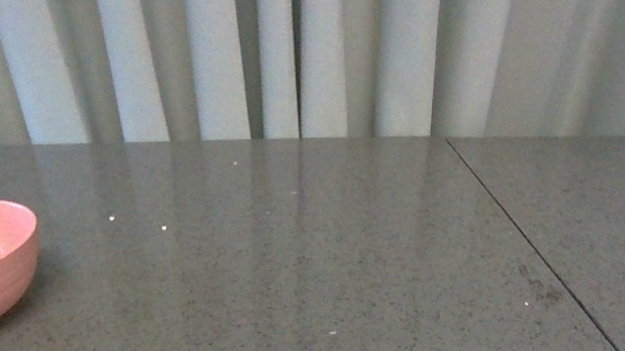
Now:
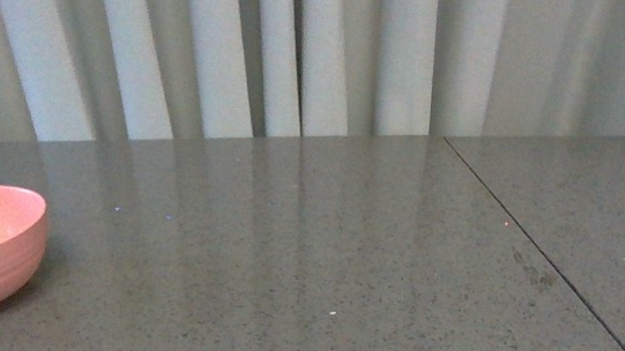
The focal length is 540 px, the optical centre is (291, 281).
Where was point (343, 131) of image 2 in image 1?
[343, 133]
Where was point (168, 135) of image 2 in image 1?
[164, 138]
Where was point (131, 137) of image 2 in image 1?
[127, 139]
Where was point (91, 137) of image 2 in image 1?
[85, 139]
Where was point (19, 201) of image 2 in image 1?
[10, 216]
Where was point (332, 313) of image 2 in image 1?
[332, 333]
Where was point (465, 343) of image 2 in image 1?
out of view
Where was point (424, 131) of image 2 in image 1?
[425, 132]
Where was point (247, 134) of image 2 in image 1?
[245, 136]
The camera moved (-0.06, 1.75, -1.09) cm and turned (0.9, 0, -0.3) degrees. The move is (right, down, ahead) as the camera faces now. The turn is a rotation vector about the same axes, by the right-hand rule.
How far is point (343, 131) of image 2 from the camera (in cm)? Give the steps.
Match in image 1: (343, 133)
Lens distortion: small
Corrected for the turn = (343, 133) rotated by (-0.9, 0, 0.3) degrees = (344, 142)
Parallax in y = 142 - 131 = 11 px
Pixels from centre = 142 - 281 = -139 px
Depth = (focal length * move down - pixels from centre * move ahead) / parallax = (540 * 1.75 - (-139) * (-1.09)) / 11 = (945 - 151.51) / 11 = 793.49 / 11 = 72.1 cm
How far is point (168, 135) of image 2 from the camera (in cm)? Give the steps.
Match in image 1: (164, 138)
Lens distortion: small
Corrected for the turn = (164, 138) rotated by (-0.9, 0, 0.3) degrees = (165, 146)
Parallax in y = 146 - 135 = 11 px
Pixels from centre = 146 - 281 = -135 px
Depth = (focal length * move down - pixels from centre * move ahead) / parallax = (540 * 1.75 - (-135) * (-1.09)) / 11 = (945 - 147.15) / 11 = 797.85 / 11 = 72.5 cm
